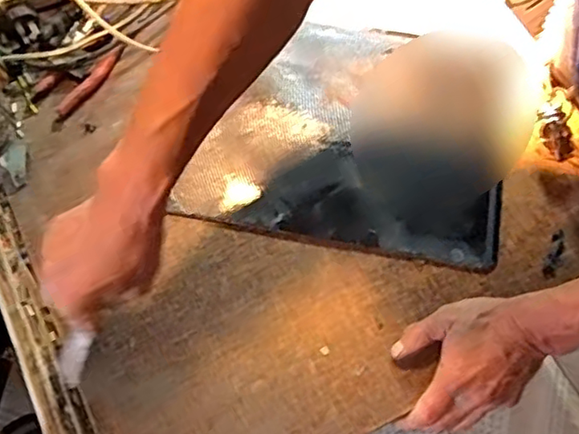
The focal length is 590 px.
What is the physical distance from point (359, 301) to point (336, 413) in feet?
0.35

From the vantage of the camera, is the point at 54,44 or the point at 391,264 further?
the point at 54,44

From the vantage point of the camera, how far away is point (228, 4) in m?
0.39

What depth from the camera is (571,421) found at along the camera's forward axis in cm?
130.6

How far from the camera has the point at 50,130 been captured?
0.64 metres

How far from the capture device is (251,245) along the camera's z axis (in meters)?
0.59

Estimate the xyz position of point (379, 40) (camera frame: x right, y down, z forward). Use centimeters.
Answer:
(10.1, -19.9, 66.9)

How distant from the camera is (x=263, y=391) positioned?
537 millimetres

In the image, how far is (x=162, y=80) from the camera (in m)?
0.40

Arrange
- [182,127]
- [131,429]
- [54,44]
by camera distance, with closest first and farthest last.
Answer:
[182,127], [131,429], [54,44]

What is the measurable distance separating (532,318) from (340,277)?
174 mm

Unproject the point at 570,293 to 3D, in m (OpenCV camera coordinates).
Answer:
(0.230, 0.062, 0.484)

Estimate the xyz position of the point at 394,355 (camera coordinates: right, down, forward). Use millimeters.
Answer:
(97, 128, 547)

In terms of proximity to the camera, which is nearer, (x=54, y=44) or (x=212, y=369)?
(x=212, y=369)

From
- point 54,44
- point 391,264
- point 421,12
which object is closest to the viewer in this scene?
point 391,264

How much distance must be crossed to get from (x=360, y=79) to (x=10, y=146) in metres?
0.38

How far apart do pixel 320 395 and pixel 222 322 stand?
0.370 feet

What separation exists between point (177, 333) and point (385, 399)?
0.20m

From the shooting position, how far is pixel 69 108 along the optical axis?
24.95 inches

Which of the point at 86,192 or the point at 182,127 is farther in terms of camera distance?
the point at 86,192

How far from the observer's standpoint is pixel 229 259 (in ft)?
1.91

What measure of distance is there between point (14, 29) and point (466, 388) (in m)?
0.60

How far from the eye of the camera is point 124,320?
556 millimetres
